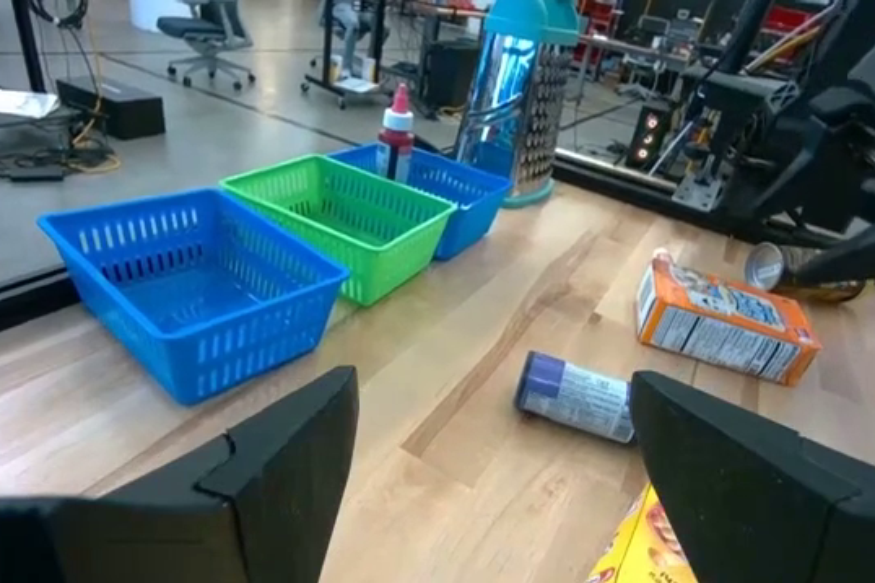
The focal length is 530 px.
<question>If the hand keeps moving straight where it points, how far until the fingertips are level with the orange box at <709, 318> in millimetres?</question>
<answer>305 mm</answer>
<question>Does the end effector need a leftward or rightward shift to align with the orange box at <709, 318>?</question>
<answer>right</answer>
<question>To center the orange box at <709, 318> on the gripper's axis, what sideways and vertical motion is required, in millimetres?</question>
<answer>right 204 mm, then down 108 mm</answer>
